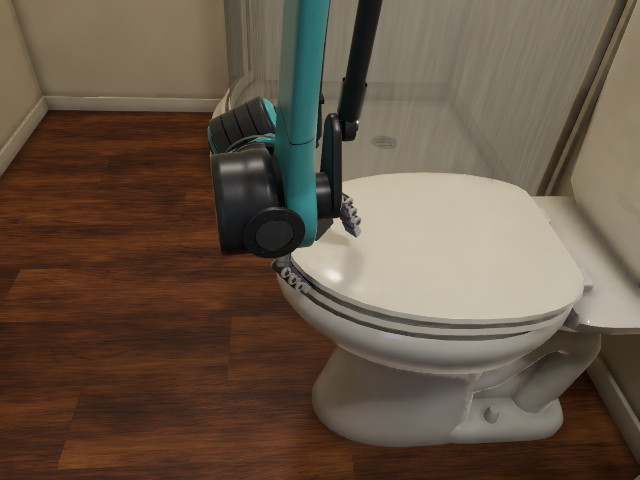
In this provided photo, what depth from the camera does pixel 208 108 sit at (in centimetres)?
199.1

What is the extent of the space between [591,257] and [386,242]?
1.147 feet

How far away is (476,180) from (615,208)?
0.721ft

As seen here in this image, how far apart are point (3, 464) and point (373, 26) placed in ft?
3.363

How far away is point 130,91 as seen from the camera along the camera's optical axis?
193.3cm

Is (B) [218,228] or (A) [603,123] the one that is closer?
(B) [218,228]

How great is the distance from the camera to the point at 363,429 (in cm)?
97.4

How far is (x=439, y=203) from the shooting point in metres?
0.825

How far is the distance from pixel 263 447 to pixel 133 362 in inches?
13.94

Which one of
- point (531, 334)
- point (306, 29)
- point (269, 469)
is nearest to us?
point (306, 29)

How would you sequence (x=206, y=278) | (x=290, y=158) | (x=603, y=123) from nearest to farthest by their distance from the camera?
(x=290, y=158), (x=603, y=123), (x=206, y=278)

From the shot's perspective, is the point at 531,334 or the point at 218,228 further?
the point at 531,334

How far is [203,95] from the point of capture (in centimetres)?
196.6

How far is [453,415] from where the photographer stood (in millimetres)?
956

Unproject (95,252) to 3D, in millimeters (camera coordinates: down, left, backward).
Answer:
(34, 610, -1362)

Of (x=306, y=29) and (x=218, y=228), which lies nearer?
(x=306, y=29)

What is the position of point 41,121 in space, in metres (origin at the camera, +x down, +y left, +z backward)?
(-0.444, 1.043, -1.879)

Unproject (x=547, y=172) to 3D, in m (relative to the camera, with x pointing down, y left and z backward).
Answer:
(-0.172, -0.581, -1.280)

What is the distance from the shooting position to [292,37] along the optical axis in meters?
0.282

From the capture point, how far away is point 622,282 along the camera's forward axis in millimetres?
772

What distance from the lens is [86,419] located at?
3.279 feet

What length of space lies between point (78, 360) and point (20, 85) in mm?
1155

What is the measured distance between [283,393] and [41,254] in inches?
30.68
